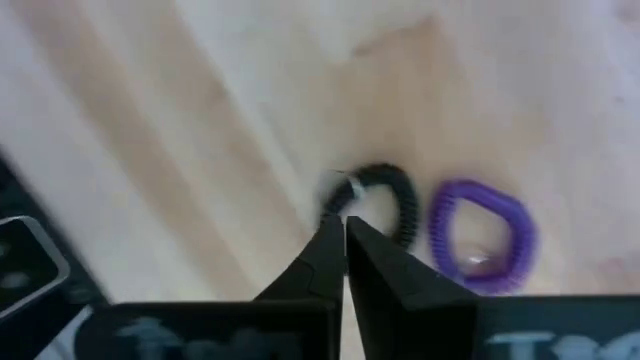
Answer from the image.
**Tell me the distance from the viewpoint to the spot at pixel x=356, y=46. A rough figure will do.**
That's 13 cm.

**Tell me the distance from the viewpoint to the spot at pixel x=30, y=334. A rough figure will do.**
That's 18 cm.

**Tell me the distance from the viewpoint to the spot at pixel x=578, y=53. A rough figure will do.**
That's 11 cm.

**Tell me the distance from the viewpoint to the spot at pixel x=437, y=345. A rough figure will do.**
That's 4 cm.

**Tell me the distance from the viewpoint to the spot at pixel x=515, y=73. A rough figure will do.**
That's 12 cm.

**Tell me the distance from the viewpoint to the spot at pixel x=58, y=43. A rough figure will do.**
That's 16 cm.

